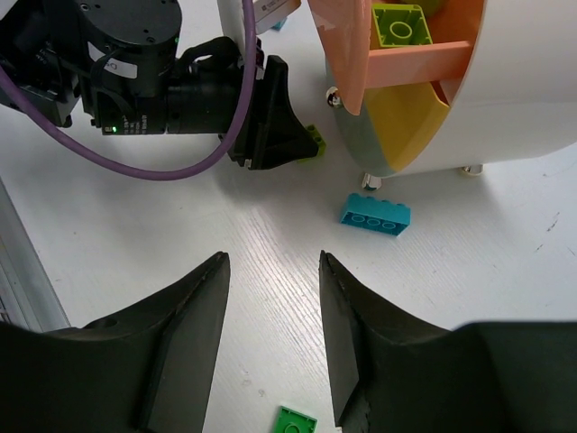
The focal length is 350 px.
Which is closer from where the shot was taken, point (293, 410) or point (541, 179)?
point (293, 410)

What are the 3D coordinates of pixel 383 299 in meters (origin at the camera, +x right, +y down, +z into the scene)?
(0.025, 0.021, 0.095)

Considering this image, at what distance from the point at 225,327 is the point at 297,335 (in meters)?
0.065

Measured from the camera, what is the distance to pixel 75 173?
1.184 ft

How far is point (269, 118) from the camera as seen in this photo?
29.7 centimetres

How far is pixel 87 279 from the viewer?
32.2 cm

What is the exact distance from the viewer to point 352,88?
0.199 m

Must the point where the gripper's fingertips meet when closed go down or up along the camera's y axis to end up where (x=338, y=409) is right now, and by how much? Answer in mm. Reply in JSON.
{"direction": "down", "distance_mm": 35}

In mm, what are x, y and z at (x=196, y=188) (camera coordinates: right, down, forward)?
(-96, -34, 368)

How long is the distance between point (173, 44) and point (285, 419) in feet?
0.952

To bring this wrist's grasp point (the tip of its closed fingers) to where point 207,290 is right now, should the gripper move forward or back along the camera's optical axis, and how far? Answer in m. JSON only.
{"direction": "back", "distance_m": 0.041}

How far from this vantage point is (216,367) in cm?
30.4

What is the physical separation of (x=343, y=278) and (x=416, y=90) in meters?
0.173

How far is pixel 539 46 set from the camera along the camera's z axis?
0.668ft

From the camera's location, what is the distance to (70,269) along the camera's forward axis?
0.324 metres

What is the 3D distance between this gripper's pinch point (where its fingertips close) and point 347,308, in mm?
65

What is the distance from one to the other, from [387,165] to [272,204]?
0.421 feet

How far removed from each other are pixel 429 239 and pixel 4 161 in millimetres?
449

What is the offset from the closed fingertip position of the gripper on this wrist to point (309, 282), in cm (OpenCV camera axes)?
(2.7, 4.2, 19.3)

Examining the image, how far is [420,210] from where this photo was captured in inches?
15.22

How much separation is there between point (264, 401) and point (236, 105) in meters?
0.248

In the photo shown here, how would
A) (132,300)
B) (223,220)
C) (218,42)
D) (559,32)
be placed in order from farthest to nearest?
1. (223,220)
2. (132,300)
3. (218,42)
4. (559,32)

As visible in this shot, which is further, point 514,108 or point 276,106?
point 276,106

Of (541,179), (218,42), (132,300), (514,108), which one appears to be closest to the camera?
(514,108)

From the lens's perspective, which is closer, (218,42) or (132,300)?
(218,42)

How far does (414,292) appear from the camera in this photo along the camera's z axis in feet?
1.146

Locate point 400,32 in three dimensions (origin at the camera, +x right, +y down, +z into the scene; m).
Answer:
(0.066, -0.111, 0.206)
